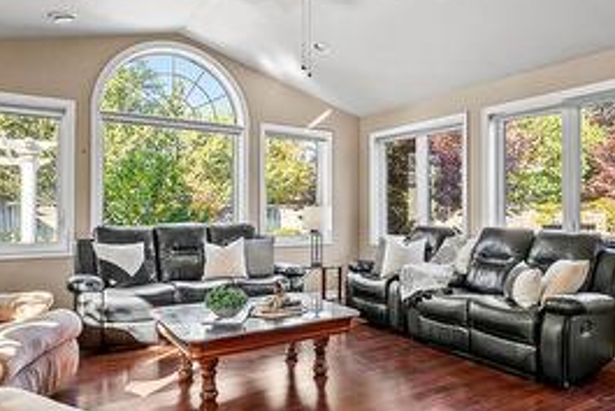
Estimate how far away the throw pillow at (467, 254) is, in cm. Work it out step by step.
Edge pixels: (472, 235), (459, 275)
True size: about 37.5 cm
Size in pixels = sqrt((472 - 459)^2 + (275 - 235)^2) = 42 px
Focal length: about 540 px
Depth = focal length * true size / size in pixels = 540 * 37.5 / 42 = 482.1 cm
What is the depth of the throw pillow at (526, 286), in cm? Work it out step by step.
Edge pixels: (523, 264), (523, 308)
True size: about 30.7 cm
Size in pixels = 308 - 264 = 44 px
Depth = focal length * true size / size in pixels = 540 * 30.7 / 44 = 376.8 cm
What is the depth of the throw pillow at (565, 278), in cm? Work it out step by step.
Edge pixels: (541, 283), (589, 270)
True size: about 35.0 cm
Size in pixels = sqrt((589 - 541)^2 + (283 - 270)^2) = 50 px
Depth = focal length * true size / size in pixels = 540 * 35.0 / 50 = 378.0 cm
